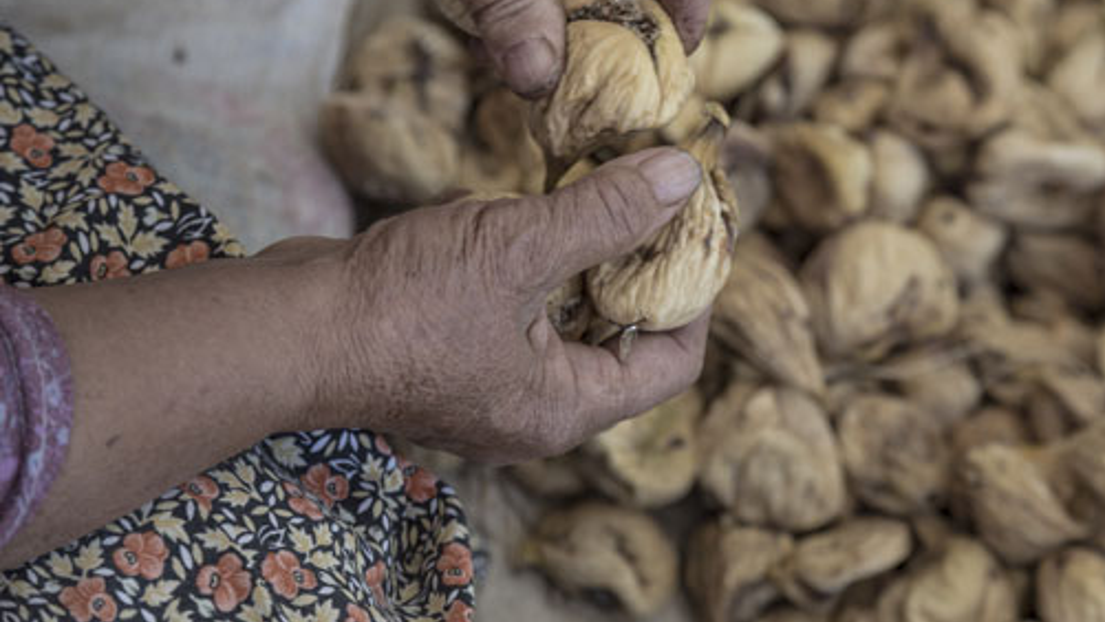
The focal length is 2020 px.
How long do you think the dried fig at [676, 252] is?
Approx. 6.2 centimetres
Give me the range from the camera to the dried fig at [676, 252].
Approx. 54.0 centimetres
